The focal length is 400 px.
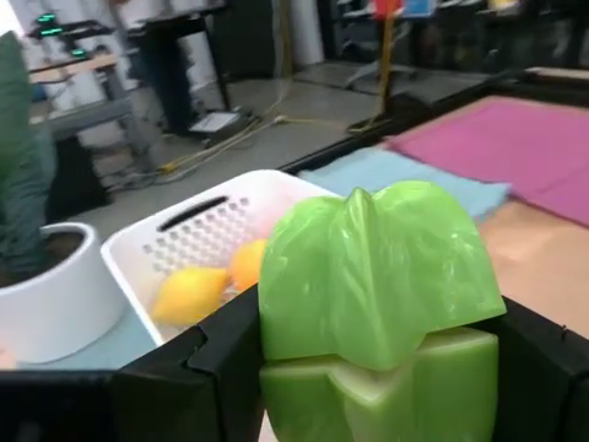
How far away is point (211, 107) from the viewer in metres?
4.052

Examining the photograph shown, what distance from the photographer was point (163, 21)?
10.723 feet

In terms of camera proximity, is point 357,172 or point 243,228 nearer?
point 243,228

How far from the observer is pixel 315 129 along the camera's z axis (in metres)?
3.271

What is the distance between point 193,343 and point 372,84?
14.338ft

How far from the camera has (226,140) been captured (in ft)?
11.376

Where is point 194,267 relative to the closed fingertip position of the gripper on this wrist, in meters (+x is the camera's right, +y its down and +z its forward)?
(-0.099, 0.018, 0.225)

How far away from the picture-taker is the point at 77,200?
2.812 meters

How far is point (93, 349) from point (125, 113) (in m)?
3.244

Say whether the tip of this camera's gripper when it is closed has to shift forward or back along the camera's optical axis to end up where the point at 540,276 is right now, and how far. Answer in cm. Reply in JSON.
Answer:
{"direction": "forward", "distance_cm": 18.7}

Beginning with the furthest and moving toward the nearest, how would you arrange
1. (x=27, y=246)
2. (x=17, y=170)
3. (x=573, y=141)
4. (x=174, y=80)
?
(x=174, y=80)
(x=573, y=141)
(x=27, y=246)
(x=17, y=170)

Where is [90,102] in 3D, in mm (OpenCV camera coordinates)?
(-1672, -971, 3347)

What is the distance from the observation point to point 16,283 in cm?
29.6

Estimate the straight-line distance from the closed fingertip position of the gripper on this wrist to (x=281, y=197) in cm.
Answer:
24.1

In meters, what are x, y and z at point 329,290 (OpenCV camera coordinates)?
(0.007, 0.014, 0.077)

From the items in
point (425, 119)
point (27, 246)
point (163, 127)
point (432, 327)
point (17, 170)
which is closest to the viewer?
point (432, 327)

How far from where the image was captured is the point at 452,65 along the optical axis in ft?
12.127

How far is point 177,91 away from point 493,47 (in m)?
2.790

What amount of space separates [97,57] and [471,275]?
3.606m

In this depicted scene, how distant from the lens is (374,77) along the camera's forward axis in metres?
4.221

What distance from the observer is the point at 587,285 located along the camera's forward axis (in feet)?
0.917

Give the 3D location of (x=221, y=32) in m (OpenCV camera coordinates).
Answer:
(-0.827, -2.149, 4.586)

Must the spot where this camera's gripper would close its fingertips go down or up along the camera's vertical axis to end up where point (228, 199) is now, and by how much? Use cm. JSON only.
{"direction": "up", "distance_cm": 3.8}

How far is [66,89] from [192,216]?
3589 mm

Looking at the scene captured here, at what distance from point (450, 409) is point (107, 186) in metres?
3.327

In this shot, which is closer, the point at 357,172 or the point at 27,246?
the point at 27,246

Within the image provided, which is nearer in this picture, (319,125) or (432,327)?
(432,327)
